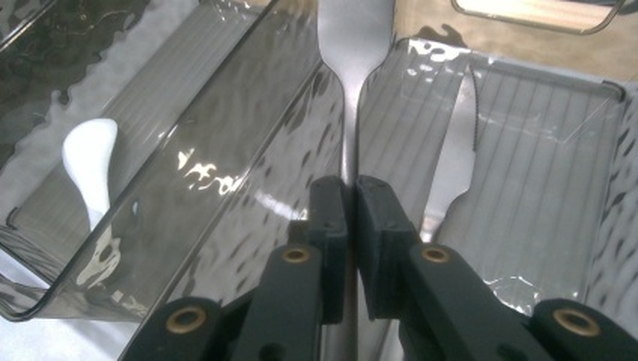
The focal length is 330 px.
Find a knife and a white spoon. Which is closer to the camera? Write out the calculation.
Knife: at (455, 164), depth ≈ 19.8 cm
White spoon: at (89, 142), depth ≈ 22.9 cm
Compare the depths: 19.8 < 22.9
Closer: knife
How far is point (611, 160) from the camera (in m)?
0.19
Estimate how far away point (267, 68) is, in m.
0.19
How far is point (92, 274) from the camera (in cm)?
13.3
